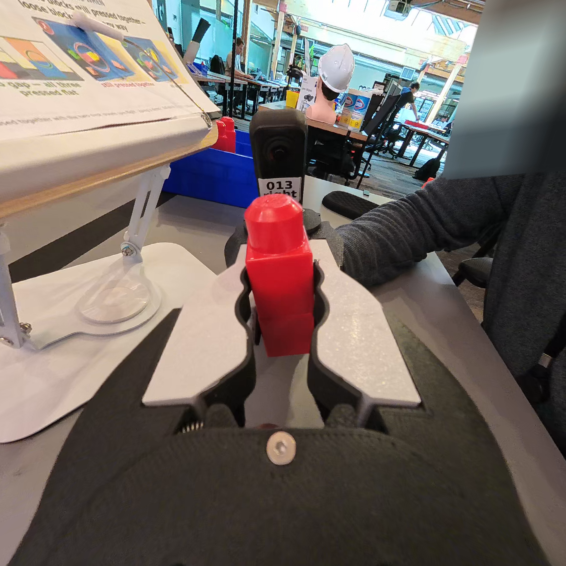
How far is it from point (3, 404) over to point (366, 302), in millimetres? 261 millimetres.
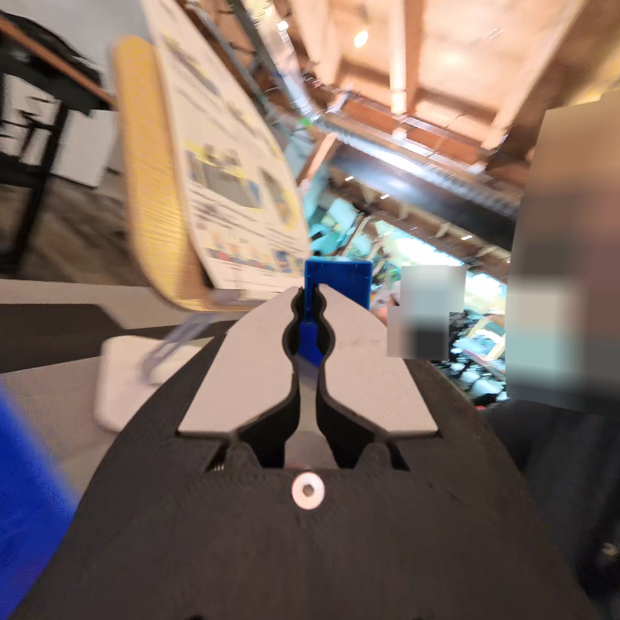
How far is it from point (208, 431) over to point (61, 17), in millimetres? 5147 millimetres.
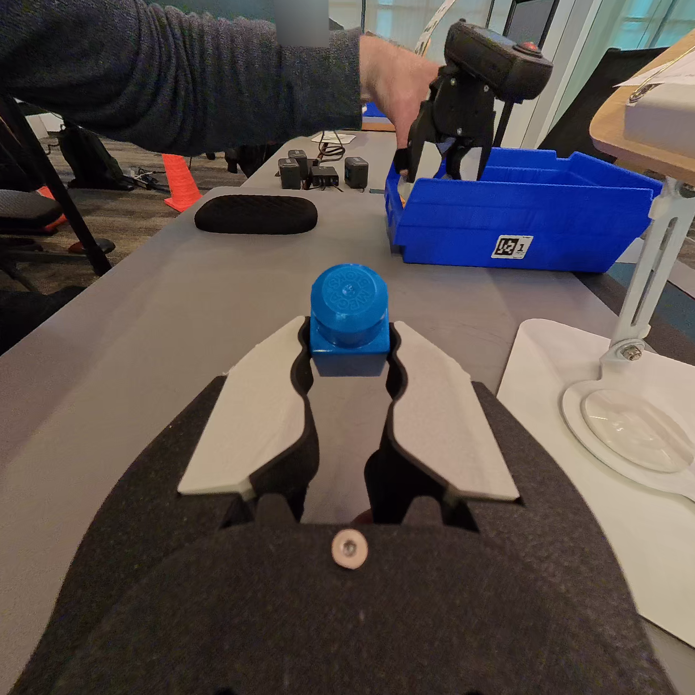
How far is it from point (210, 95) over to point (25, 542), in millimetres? 422 millimetres.
